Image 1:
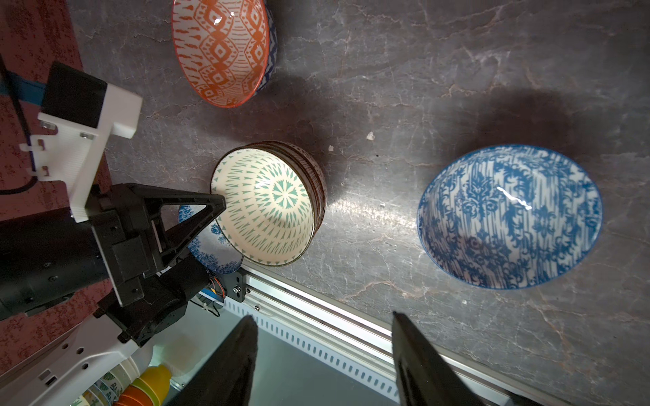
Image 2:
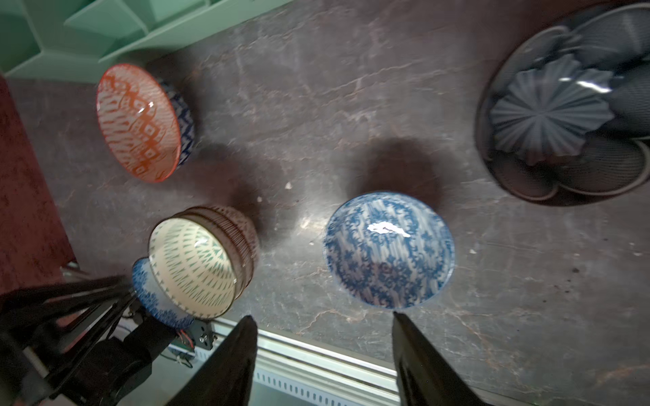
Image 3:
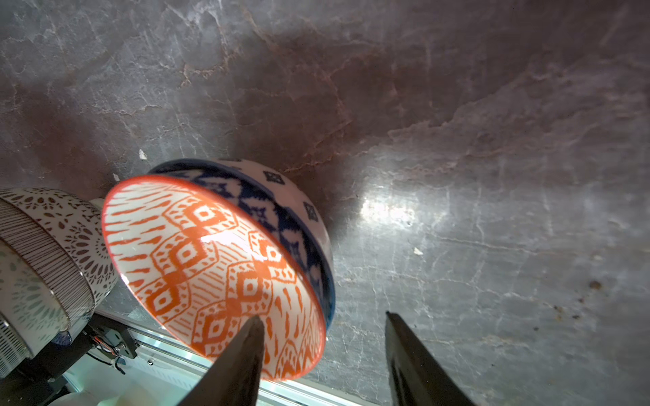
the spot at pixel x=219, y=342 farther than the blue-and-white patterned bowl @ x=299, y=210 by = 45 mm.
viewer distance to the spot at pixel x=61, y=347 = 329 mm.
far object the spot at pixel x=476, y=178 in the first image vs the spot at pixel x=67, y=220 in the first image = The spot at pixel x=476, y=178 in the first image.
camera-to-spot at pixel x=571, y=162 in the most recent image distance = 104 mm.
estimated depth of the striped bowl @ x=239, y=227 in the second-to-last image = 252 mm.
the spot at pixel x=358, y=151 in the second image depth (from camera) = 247 mm.
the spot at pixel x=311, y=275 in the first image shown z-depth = 350 mm.
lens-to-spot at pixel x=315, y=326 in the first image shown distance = 384 mm.
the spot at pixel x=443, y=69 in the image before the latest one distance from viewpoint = 204 mm.
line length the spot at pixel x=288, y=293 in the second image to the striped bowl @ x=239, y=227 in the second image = 142 mm.
